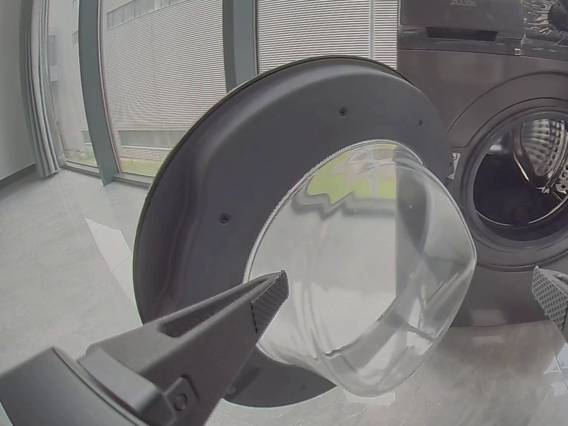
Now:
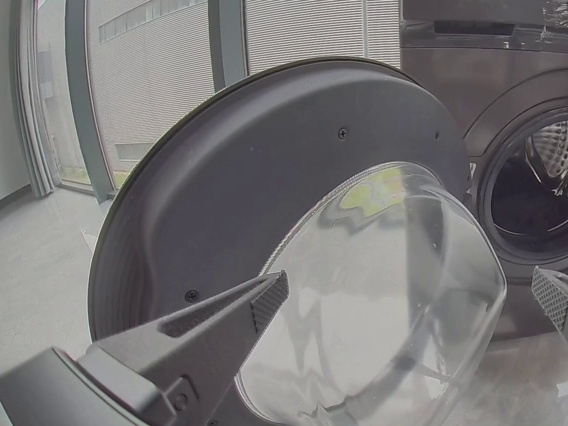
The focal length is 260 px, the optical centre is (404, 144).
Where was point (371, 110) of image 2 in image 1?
[365, 101]
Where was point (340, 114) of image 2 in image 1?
[341, 102]
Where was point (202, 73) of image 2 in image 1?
[209, 64]
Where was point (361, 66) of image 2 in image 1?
[363, 63]
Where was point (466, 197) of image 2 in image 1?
[447, 181]
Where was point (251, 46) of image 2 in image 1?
[261, 37]
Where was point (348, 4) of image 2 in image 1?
[355, 1]
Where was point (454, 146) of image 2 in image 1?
[437, 135]
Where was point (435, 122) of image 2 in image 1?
[419, 114]
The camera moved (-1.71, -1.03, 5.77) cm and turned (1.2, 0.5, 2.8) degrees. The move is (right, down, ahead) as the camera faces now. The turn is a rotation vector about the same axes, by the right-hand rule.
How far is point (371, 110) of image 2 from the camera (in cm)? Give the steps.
Match in image 1: (365, 101)
Lens distortion: small
Corrected for the turn = (365, 101) rotated by (-1.2, -0.5, -2.8) degrees = (361, 109)
Disparity in x = 361 − 371 = -10 px
Pixels from centre = 361 − 404 = -43 px
Depth = (focal length × move right − pixels from centre × move ahead) / disparity = (260 × (-1.71) − (-43) × 5.77) / (-10) = (-444.6 − (-248.11)) / (-10) = -196.49 / (-10) = 19.6 cm
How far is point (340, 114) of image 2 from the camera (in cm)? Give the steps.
Match in image 1: (341, 102)
Lens distortion: small
Corrected for the turn = (341, 102) rotated by (-1.2, -0.5, -2.8) degrees = (337, 111)
Disparity in x = 337 − 340 = -3 px, too small to triangulate
Estimated depth ≈ 16.5 cm
